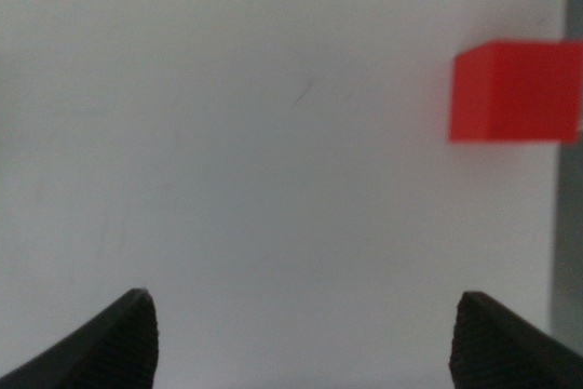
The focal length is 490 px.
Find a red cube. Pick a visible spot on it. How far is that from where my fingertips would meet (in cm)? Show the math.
Where the fingertips would meet: pixel (307, 324), depth ~ 11.9 cm
Red cube: pixel (517, 91), depth ~ 25.2 cm
Ahead = object depth - fingertip depth = 25.2 - 11.9 = 13.3 cm
Right of the fingertips ~ 11.5 cm
Down from the fingertips ~ -8.4 cm
Straight-line distance = sqrt(ahead**2 + right**2 + down**2) = sqrt(13.3**2 + 11.5**2 + (-8.4)**2) = 19.5 cm
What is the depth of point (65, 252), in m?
0.30
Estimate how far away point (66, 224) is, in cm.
30.0
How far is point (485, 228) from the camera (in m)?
0.32
